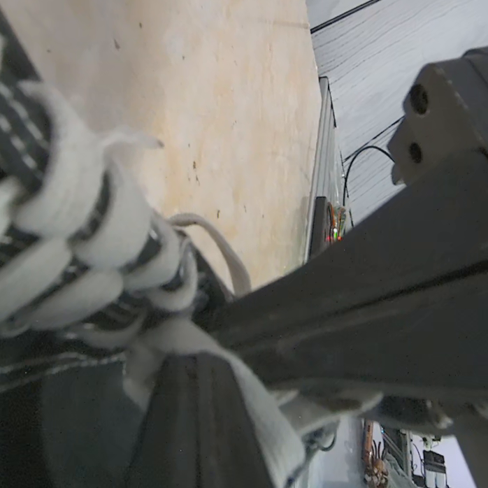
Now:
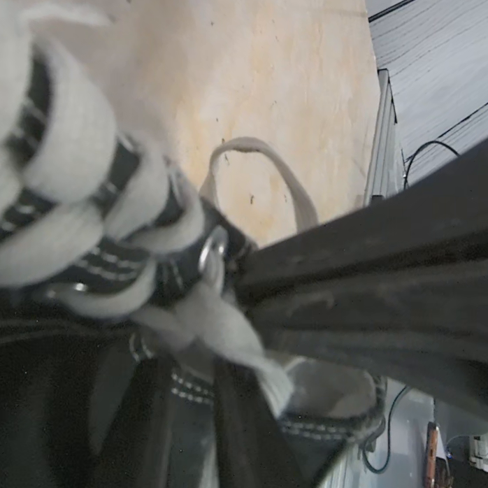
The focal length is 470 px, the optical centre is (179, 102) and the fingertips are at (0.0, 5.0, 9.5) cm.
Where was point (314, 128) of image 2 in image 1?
[268, 141]
